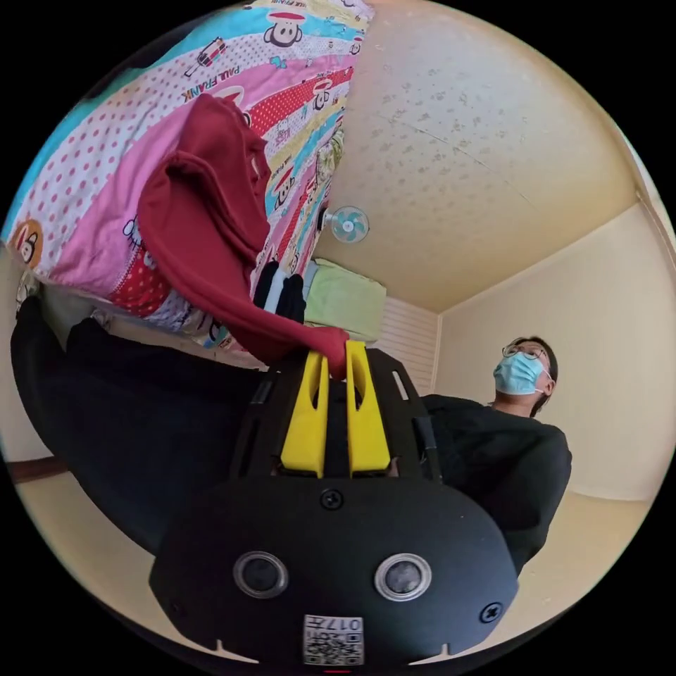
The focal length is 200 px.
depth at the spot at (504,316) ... 1.73m
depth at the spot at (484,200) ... 1.01m
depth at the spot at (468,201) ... 1.08m
